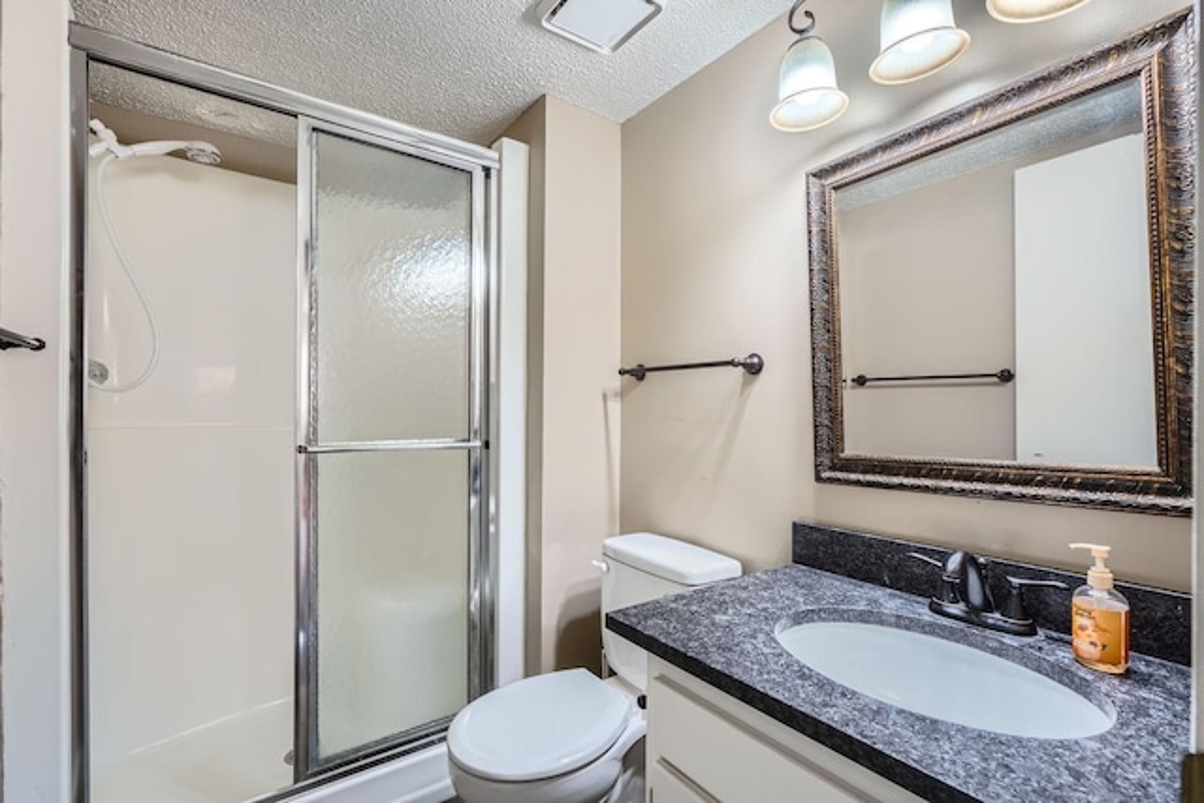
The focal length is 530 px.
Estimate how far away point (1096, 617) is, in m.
0.772
